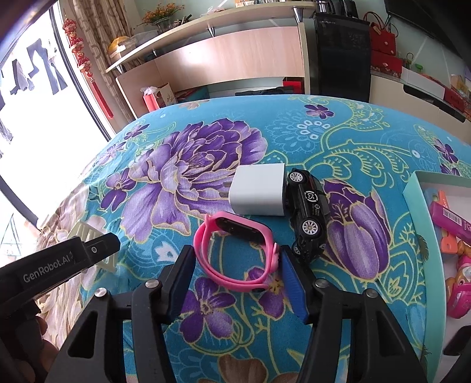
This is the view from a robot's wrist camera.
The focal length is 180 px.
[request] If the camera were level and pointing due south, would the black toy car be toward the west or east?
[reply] west
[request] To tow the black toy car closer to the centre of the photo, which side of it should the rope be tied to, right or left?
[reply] left
